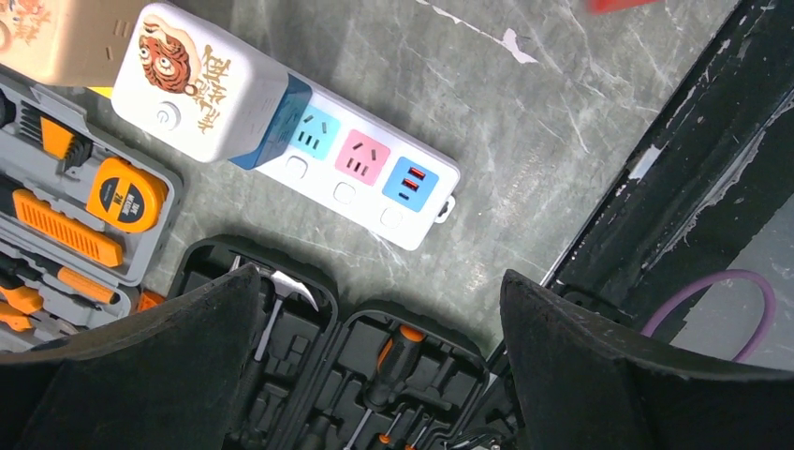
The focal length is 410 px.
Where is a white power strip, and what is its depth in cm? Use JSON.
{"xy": [340, 157], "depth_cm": 30.9}
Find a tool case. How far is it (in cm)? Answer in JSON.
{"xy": [299, 391], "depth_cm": 38.9}
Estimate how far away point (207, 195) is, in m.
0.361
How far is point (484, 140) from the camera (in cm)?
32.5
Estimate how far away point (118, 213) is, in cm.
34.4
